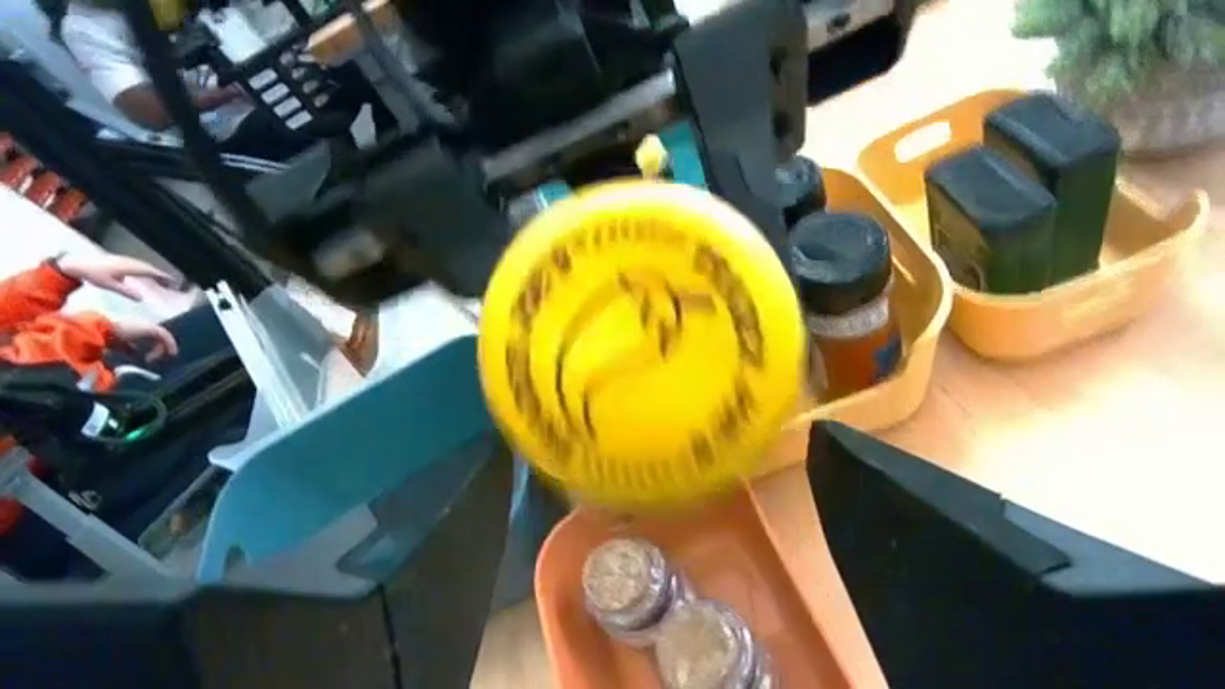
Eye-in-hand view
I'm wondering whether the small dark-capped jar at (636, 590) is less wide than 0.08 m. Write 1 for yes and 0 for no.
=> 1
